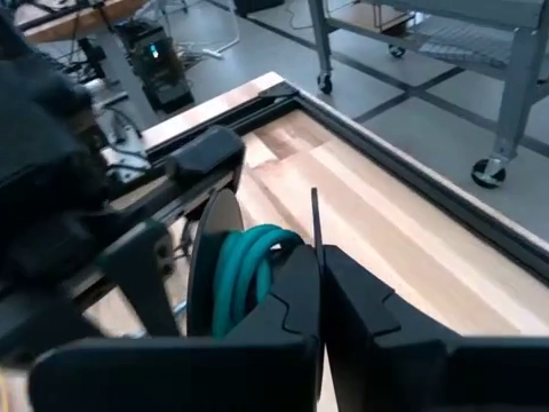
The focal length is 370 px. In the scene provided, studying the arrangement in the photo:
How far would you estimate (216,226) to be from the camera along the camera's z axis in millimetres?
117

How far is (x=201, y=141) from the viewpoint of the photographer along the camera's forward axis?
0.18m

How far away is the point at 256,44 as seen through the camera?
3.26 metres

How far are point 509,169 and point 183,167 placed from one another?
65.16 inches

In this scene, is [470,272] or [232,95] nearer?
[470,272]

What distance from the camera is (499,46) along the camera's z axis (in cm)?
122.6

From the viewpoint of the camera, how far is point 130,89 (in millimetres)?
2201

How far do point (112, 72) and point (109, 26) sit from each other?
1.093ft

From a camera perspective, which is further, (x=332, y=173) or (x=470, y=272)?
(x=332, y=173)

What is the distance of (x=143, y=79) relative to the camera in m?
2.52

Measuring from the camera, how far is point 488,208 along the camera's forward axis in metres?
0.40

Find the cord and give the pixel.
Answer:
(247, 275)

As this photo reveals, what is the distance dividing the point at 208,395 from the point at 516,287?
0.39 meters

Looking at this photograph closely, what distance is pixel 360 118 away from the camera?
2.02 meters

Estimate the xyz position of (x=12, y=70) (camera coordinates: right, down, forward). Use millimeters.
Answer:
(-79, -41, 111)

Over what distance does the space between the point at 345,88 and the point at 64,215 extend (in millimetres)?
2331

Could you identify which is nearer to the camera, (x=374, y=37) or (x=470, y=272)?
(x=470, y=272)

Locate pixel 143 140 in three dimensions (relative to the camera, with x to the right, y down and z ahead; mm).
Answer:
(-257, -129, 727)
